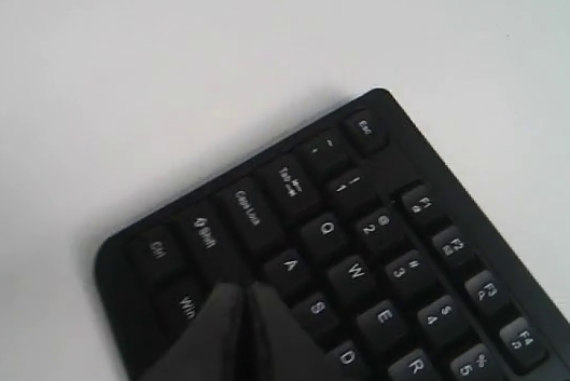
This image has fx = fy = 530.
how far sideways is the keyboard at (347, 216) from the tool tip
Answer in metres. A rough figure will do. Format: JSON Positive means right.
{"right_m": 0.04}

how far ahead of the gripper tips is the keyboard at (347, 216) along its axis
Answer in metres. A rough figure will do. Format: JSON
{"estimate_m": 0.09}

